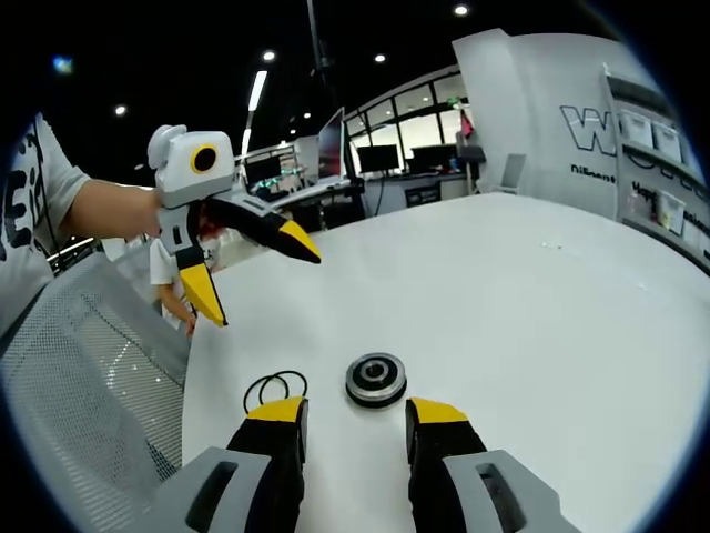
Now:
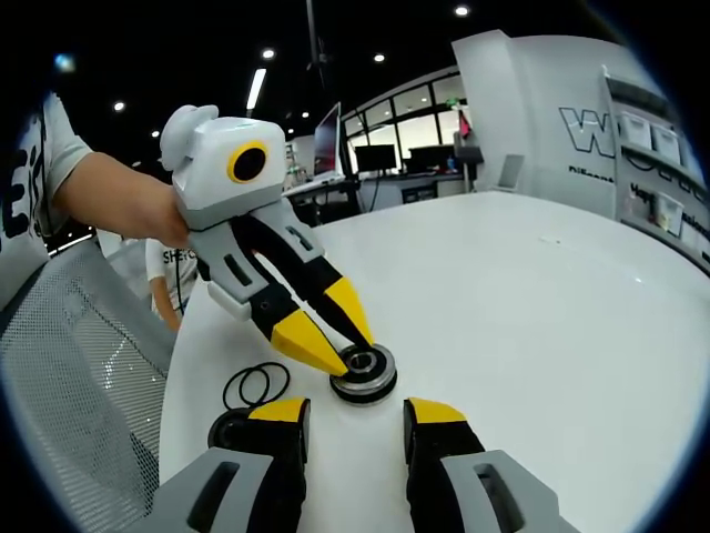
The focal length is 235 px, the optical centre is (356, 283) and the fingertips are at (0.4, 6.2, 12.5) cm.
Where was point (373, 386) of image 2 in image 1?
[385, 393]
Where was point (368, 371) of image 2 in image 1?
[381, 379]
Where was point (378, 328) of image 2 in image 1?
[388, 335]
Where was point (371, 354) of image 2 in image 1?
[383, 364]
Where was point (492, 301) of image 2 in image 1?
[494, 309]
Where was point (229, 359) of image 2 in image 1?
[246, 367]
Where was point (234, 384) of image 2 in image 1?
[254, 392]
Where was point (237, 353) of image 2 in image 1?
[254, 362]
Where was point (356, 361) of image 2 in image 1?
[370, 370]
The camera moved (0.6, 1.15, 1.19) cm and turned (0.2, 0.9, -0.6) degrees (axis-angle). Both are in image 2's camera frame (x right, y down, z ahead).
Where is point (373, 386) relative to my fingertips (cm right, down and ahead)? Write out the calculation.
Same point in image 1: (385, 393)
Lens distortion: small
Without the rotation = (385, 393) rotated by (-0.2, -0.9, 0.6) degrees = (380, 394)
Disparity in y = 394 - 386 = 8 px, too small to triangulate
Depth by eye ≈ 12.4 cm
Right of the camera ≈ 0.9 cm
Down from the camera ≈ 5.8 cm
From the fingertips = (right, down, depth) - fingertips = (0.9, 5.8, 12.4) - (0.4, 6.2, 12.5) = (0.5, -0.4, -0.1) cm
Would the fingertips close on that exact spot? yes
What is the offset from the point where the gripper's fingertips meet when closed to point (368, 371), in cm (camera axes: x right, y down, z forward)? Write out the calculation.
Same point in image 1: (381, 379)
Lens distortion: small
Without the rotation = (381, 379) rotated by (-0.2, -0.9, 0.6) degrees = (376, 380)
Disparity in y = 380 - 371 = 9 px, too small to triangulate
Depth by eye ≈ 13.1 cm
Right of the camera ≈ 0.7 cm
Down from the camera ≈ 5.1 cm
From the fingertips = (right, down, depth) - fingertips = (0.7, 5.1, 13.1) - (0.4, 6.2, 12.5) = (0.3, -1.1, 0.6) cm
Would the fingertips close on that exact spot? maybe
